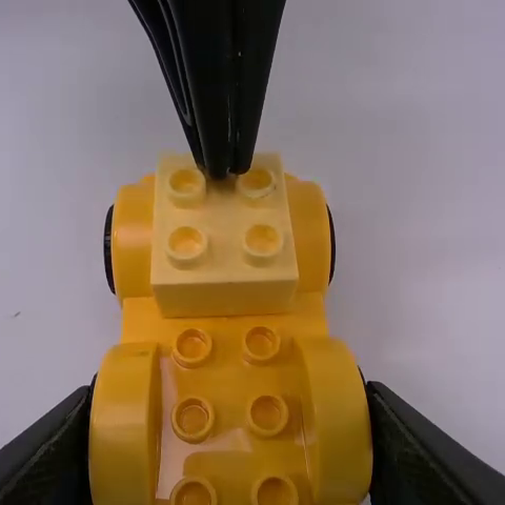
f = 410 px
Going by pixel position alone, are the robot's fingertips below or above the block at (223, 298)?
below
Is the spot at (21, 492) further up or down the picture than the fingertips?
down
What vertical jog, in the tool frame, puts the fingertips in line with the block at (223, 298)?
up: 0.9 inches
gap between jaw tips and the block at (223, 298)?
1.0 inches
